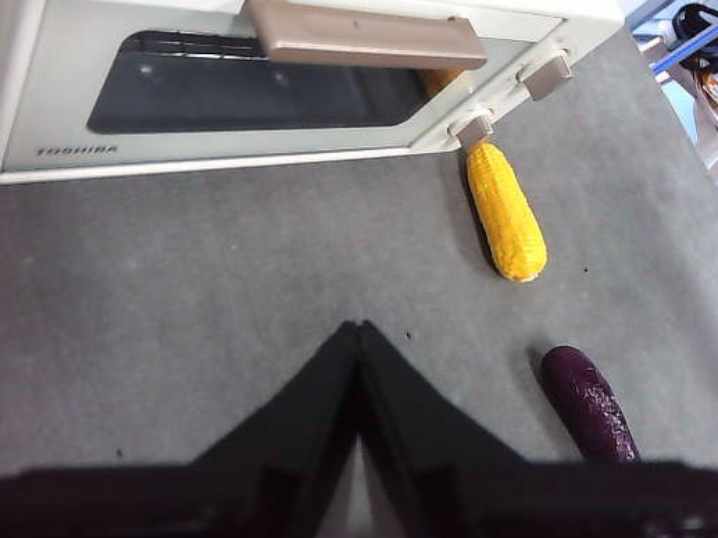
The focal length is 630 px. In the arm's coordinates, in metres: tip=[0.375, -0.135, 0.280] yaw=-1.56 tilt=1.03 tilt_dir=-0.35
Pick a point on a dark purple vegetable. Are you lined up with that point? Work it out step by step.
Dark purple vegetable: at (578, 391)
Where the gripper would land if lowered straight down: (88, 523)
Offset right in the picture: about 0.338 m
Offset up in the picture: about 0.111 m
Picture right, in the arm's axes = (cos(yaw), sin(yaw)) = (cos(-1.56), sin(-1.56)) = (0.011, -1.000)
Picture up, in the arm's axes = (-sin(yaw), cos(yaw)) = (1.000, 0.011)
Move = offset right * picture right + offset up * picture up = 0.338 * (0.011, -1.000) + 0.111 * (1.000, 0.011) = (0.115, -0.337) m
Goal = tip + move = (0.375, -0.135) + (0.115, -0.337) = (0.490, -0.472) m
Length of the move = sqrt(0.115^2 + (-0.337)^2) = 0.356 m
Lined up (within 0.02 m)? 0.356 >= 0.02, so no
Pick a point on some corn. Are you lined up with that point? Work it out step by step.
Corn: at (514, 234)
Where the gripper would land if lowered straight down: (88, 523)
Offset right in the picture: about 0.277 m
Offset up in the picture: about 0.227 m
Picture right, in the arm's axes = (cos(yaw), sin(yaw)) = (cos(-1.56), sin(-1.56)) = (0.011, -1.000)
Picture up, in the arm's axes = (-sin(yaw), cos(yaw)) = (1.000, 0.011)
Move = offset right * picture right + offset up * picture up = 0.277 * (0.011, -1.000) + 0.227 * (1.000, 0.011) = (0.230, -0.275) m
Goal = tip + move = (0.375, -0.135) + (0.230, -0.275) = (0.605, -0.410) m
Length of the move = sqrt(0.230^2 + (-0.275)^2) = 0.359 m
Lined up (within 0.02 m)? 0.359 >= 0.02, so no
